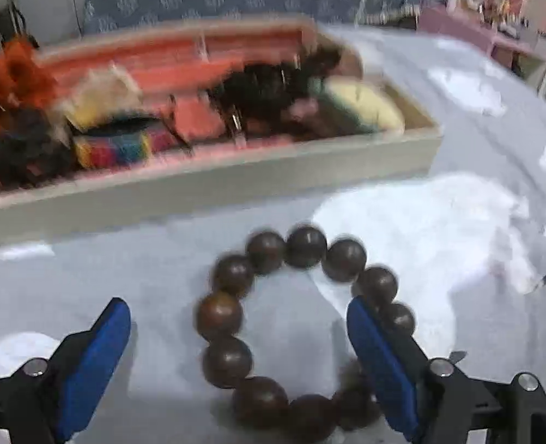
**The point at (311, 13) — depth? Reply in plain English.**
Maybe 1318 millimeters.

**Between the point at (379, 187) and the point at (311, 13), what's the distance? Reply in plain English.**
The distance is about 1455 millimeters.

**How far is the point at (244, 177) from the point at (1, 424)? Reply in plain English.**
Somewhere around 144 millimeters.

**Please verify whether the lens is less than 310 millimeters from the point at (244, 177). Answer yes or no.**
Yes

